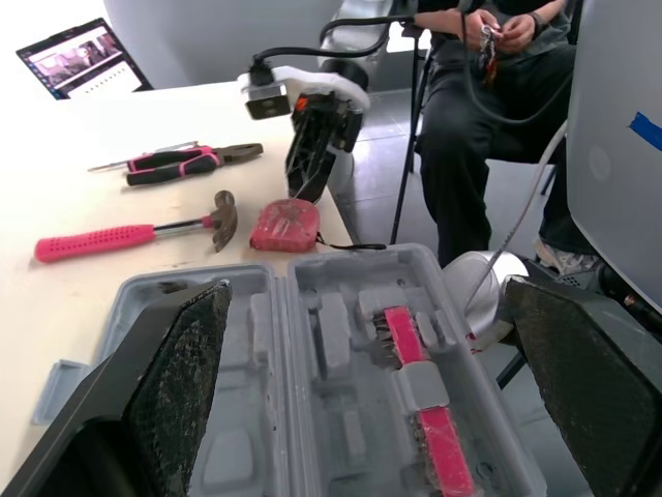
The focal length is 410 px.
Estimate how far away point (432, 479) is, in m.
0.204
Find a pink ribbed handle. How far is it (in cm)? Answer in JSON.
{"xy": [114, 238], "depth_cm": 35.6}
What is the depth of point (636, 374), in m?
0.061
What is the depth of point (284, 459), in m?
0.204
